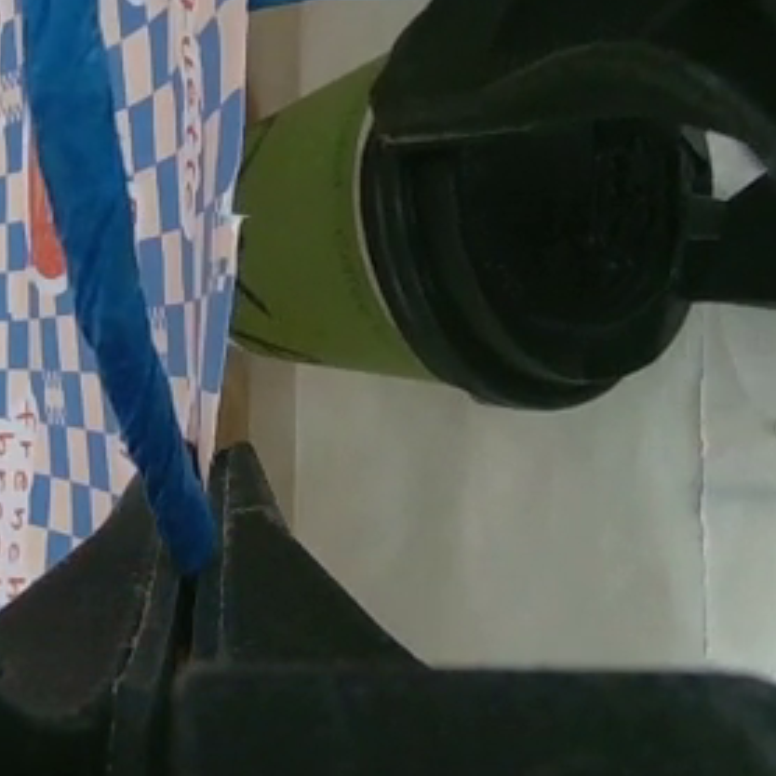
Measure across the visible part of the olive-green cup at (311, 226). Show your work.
Actual span ≈ 6.3 cm
Opposite edges: (291, 105), (335, 367)
Span in the image = √((335 - 291)² + (367 - 105)²) = 266 px
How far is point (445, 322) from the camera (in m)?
0.21
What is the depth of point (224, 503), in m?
0.12
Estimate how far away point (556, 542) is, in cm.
47.4
